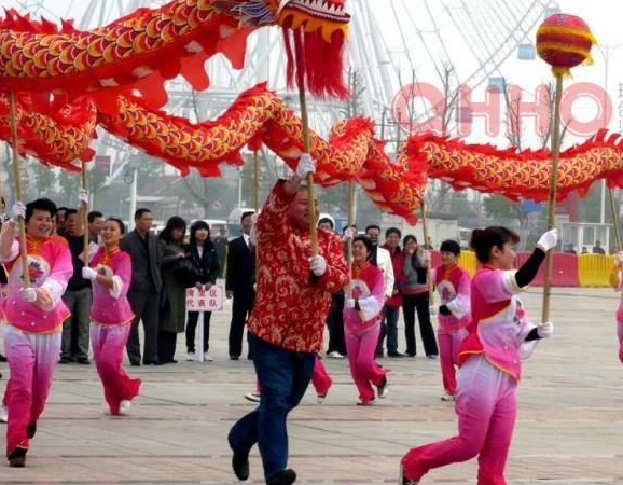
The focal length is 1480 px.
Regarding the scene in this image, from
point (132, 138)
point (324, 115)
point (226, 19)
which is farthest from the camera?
point (324, 115)

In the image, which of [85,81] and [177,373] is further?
[177,373]

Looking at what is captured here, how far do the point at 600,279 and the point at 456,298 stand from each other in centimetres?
3340

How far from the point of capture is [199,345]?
61.0 feet

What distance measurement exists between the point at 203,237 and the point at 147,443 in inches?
315

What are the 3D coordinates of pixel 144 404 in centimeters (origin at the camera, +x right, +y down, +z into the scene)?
(-139, 135, 1236)

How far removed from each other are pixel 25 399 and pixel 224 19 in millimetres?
2890

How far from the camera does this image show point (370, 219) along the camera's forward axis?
7768 cm

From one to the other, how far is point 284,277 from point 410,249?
430 inches

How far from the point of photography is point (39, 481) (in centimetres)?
802

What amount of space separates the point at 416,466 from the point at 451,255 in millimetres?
5885

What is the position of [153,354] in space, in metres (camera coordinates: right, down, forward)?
(-1.77, 1.25, 16.60)

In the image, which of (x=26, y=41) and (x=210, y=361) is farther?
(x=210, y=361)

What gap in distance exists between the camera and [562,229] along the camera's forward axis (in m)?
54.7

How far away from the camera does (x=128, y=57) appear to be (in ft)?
34.1

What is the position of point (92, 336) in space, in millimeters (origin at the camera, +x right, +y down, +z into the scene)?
(-1725, 741, 11656)

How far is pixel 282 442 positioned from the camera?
778cm

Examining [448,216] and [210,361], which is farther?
[448,216]

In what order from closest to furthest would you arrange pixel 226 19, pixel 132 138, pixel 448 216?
pixel 226 19 < pixel 132 138 < pixel 448 216

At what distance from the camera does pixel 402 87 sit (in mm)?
48479

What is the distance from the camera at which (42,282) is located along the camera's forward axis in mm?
9323

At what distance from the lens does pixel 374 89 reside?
5048cm

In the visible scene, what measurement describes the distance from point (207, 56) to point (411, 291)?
9001 millimetres
